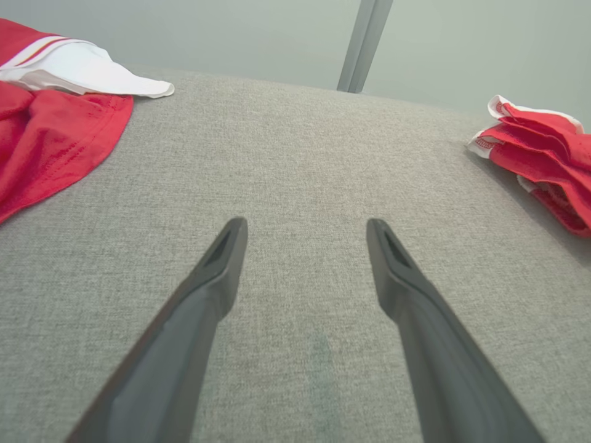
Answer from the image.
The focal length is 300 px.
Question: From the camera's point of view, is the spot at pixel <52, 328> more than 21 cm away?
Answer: No

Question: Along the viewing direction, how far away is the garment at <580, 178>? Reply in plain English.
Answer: The garment at <580, 178> lies at roughly 22.3 cm from the camera.

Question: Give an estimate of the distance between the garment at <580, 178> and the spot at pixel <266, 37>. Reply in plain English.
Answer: The direct distance between the garment at <580, 178> and the spot at pixel <266, 37> works out to 58.8 cm.

